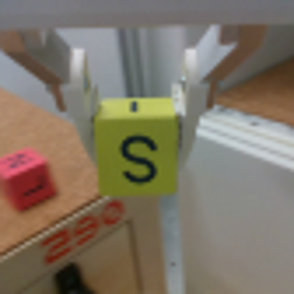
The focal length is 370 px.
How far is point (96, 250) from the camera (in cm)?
32.1
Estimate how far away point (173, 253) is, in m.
0.720
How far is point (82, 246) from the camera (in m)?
0.308
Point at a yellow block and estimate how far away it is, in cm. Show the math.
Pixel: (138, 138)
Edge pixels: (96, 147), (176, 147)
Span in pixels = 176 - 96 = 80 px
Real span: about 3.8 cm
Distance from the camera = focal length * real span / span in pixels = 370 * 3.8 / 80 = 17.6 cm
